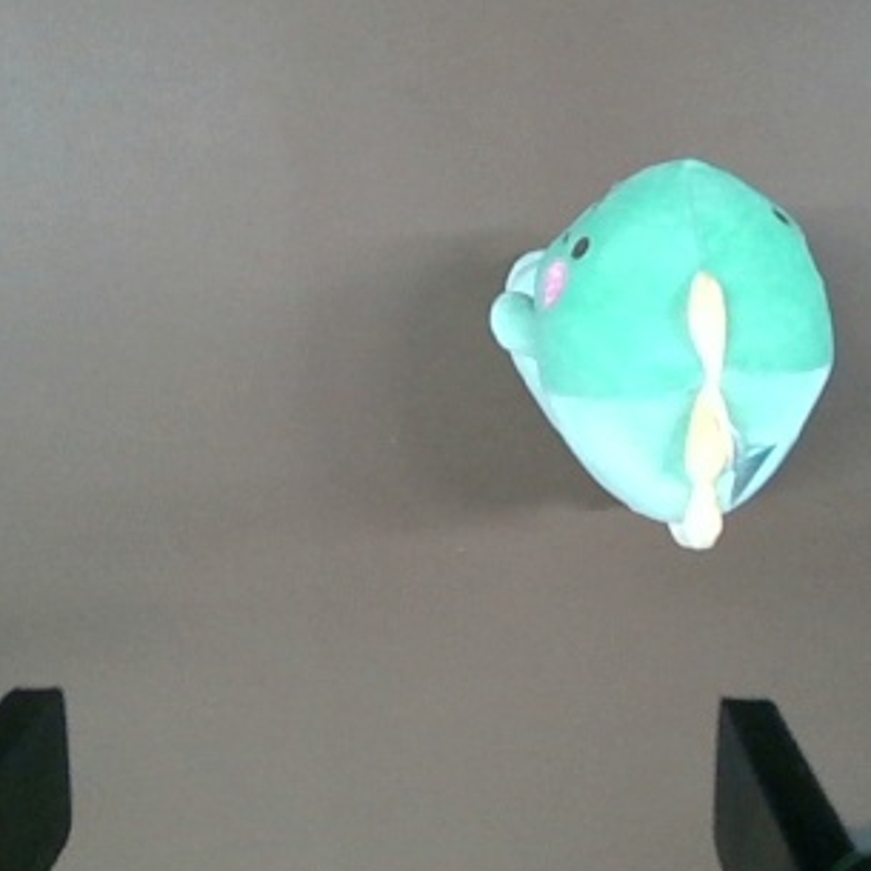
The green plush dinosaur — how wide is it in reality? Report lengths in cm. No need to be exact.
11 centimeters.
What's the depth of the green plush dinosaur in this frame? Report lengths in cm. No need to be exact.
36 centimeters.
